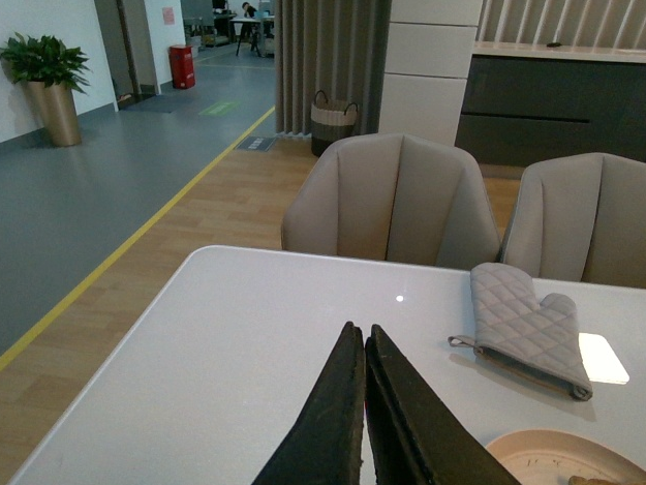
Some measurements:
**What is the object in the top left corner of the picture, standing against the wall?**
It is a leafy green plant in a tall, gold-brown pot.

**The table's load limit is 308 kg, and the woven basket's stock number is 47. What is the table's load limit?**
The table's load limit is 308 kg.

**Which of the point at (530,369) and the plate near (553,462) is at the front, depth-wise?**
plate near (553,462)

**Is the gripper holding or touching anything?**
No, the gripper doesn't appear to be holding or touching anything.

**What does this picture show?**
It shows a white table with a quilted oven mitt and a plate on it, two padded chairs behind it, and a room with cabinets, a curtain and a grey walkway in the background.

